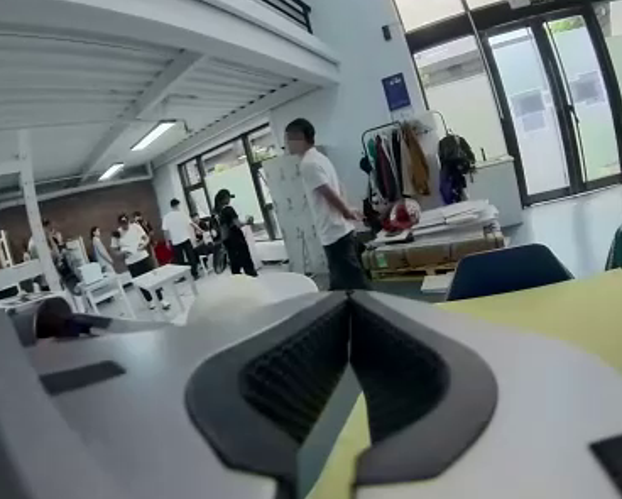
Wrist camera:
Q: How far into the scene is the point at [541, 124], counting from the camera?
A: 211.3 centimetres
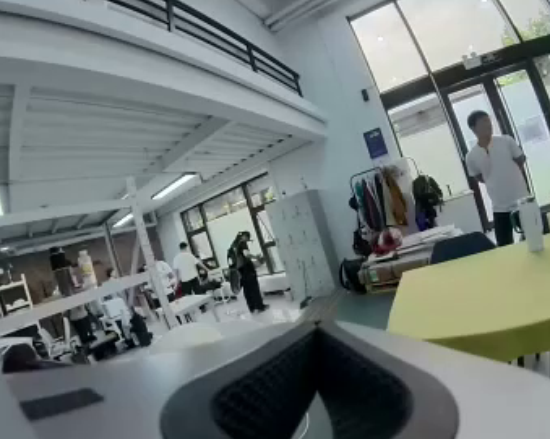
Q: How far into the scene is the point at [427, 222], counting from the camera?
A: 297.1 centimetres
